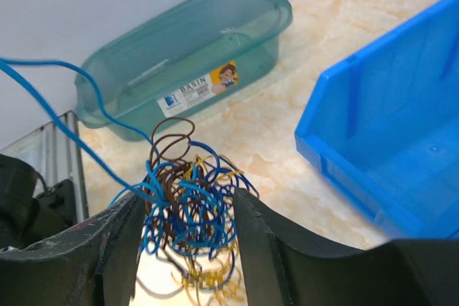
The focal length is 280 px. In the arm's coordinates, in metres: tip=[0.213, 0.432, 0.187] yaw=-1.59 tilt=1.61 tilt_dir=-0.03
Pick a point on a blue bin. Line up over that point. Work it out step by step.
Blue bin: at (382, 130)
Going straight down, the gripper lands at: (249, 287)
Offset right in the picture ≈ 0.179 m
Offset up in the picture ≈ 0.149 m
Picture right, in the arm's axes = (cos(yaw), sin(yaw)) = (cos(-1.59), sin(-1.59)) = (-0.019, -1.000)
Picture up, in the arm's axes = (-sin(yaw), cos(yaw)) = (1.000, -0.019)
Move = offset right · picture right + offset up · picture up = 0.179 · (-0.019, -1.000) + 0.149 · (1.000, -0.019) = (0.146, -0.182) m
Goal = tip + move = (0.213, 0.432) + (0.146, -0.182) = (0.359, 0.250) m
Distance to move = √(0.146² + (-0.182)²) = 0.233 m
Lined up before moving (within 0.02 m)? 0.233 ≥ 0.02, so no
